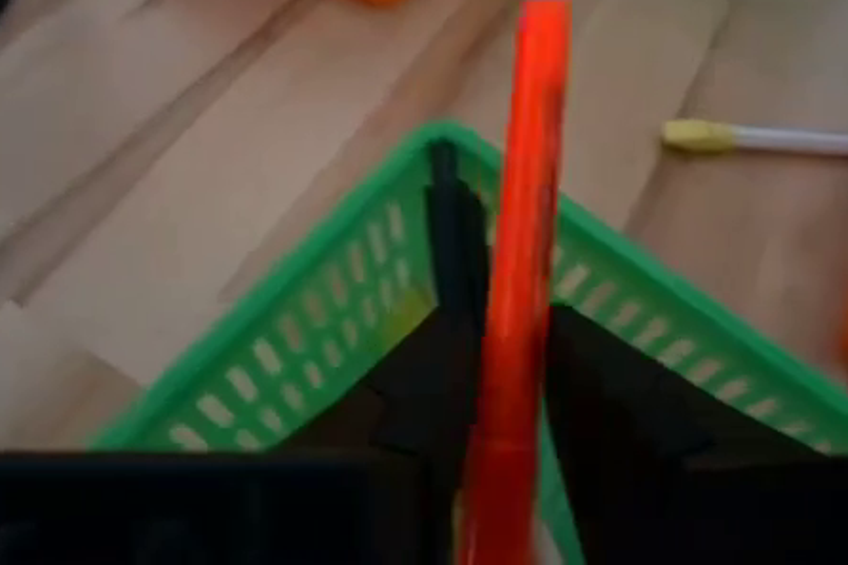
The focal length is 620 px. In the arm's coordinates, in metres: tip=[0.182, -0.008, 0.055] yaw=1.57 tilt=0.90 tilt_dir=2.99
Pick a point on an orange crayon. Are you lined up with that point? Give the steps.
Orange crayon: at (512, 242)
Spot straight below the gripper: (511, 335)
Gap right in the picture ≈ -0.006 m
Gap up in the picture ≈ 0.006 m
Picture right, in the arm's axes = (cos(yaw), sin(yaw)) = (cos(1.57), sin(1.57)) = (0.001, 1.000)
Picture up, in the arm's axes = (-sin(yaw), cos(yaw)) = (-1.000, 0.001)
Move = gap right × picture right + gap up × picture up = -0.006 × (0.001, 1.000) + 0.006 × (-1.000, 0.001) = (-0.006, -0.006) m
Target = tip + move = (0.182, -0.008) + (-0.006, -0.006) = (0.176, -0.014) m
Length of the move = √((-0.006)² + (-0.006)²) = 0.008 m
Lined up (within 0.02 m)? 0.008 < 0.02, so yes
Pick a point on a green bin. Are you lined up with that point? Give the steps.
Green bin: at (318, 328)
Spot straight below the gripper: (511, 335)
Gap right in the picture ≈ -0.035 m
Gap up in the picture ≈ 0.013 m
Picture right, in the arm's axes = (cos(yaw), sin(yaw)) = (cos(1.57), sin(1.57)) = (0.001, 1.000)
Picture up, in the arm's axes = (-sin(yaw), cos(yaw)) = (-1.000, 0.001)
Move = gap right × picture right + gap up × picture up = -0.035 × (0.001, 1.000) + 0.013 × (-1.000, 0.001) = (-0.013, -0.035) m
Target = tip + move = (0.182, -0.008) + (-0.013, -0.035) = (0.169, -0.043) m
Length of the move = √((-0.013)² + (-0.035)²) = 0.037 m
Lined up (within 0.02 m)? 0.037 ≥ 0.02, so no
